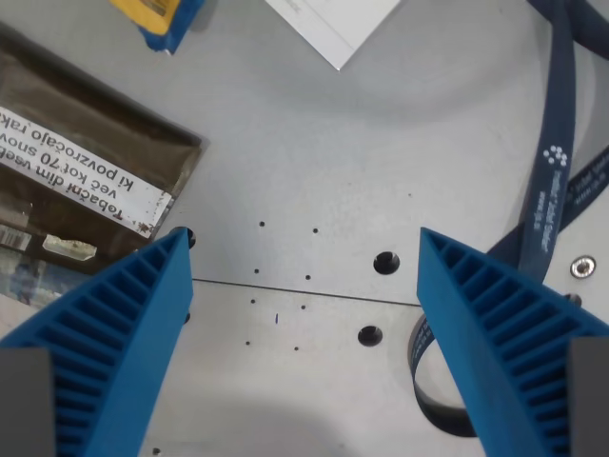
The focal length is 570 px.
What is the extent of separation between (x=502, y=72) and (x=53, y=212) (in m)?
0.288

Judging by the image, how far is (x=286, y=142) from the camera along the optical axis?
0.359 m

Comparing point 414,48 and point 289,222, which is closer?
point 414,48

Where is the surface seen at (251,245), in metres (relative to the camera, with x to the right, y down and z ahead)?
(-0.038, 0.007, 0.389)

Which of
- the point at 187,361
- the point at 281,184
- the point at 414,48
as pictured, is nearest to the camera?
the point at 414,48

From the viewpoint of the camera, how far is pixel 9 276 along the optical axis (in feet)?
1.182

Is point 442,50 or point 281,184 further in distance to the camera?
point 281,184

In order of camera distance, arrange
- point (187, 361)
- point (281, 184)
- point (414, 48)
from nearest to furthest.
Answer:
point (414, 48), point (281, 184), point (187, 361)

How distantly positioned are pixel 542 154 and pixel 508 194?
0.032 m

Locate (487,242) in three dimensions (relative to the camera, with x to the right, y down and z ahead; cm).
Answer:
(12.1, 0.5, 38.9)

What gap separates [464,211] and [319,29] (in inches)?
5.87

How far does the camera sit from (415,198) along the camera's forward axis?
0.375m

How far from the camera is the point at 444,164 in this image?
14.40 inches

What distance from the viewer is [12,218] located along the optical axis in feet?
1.182

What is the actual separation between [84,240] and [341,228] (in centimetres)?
16.6

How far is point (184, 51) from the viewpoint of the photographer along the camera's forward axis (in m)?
0.336

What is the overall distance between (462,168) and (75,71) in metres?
0.242

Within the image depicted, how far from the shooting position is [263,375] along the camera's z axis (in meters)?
0.434

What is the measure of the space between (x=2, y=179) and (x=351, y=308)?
0.242 metres

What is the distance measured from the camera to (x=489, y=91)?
0.347 metres

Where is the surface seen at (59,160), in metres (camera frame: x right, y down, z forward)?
(-0.154, -0.046, 0.359)

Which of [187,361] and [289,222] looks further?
[187,361]

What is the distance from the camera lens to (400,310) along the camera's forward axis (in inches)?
16.18
